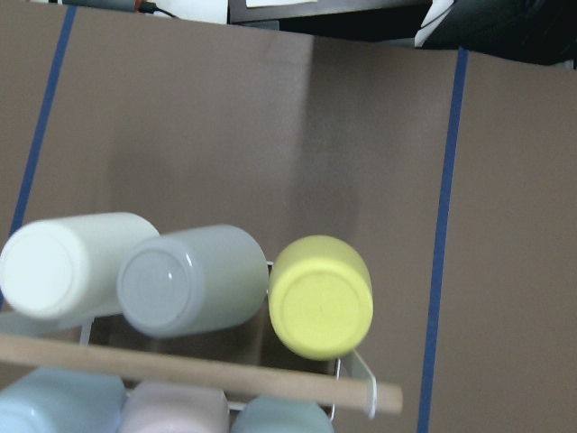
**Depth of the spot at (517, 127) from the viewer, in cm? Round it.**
41 cm

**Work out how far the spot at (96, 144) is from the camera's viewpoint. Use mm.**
409 mm

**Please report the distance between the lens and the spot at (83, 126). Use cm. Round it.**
41 cm

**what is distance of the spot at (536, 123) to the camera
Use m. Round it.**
0.41 m

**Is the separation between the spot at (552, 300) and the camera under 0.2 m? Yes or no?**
no

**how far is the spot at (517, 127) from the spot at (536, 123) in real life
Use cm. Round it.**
2 cm

